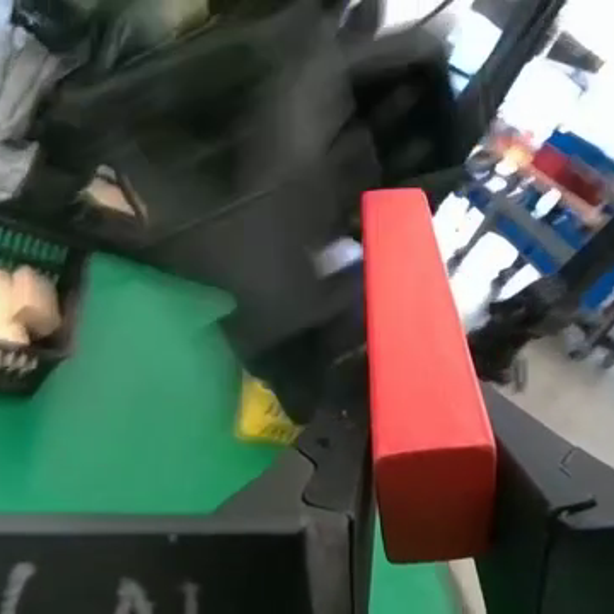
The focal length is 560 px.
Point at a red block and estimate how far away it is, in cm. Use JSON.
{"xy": [434, 449], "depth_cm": 7.3}
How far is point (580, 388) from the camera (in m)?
3.736
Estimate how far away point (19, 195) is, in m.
0.532
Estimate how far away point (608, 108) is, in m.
4.783
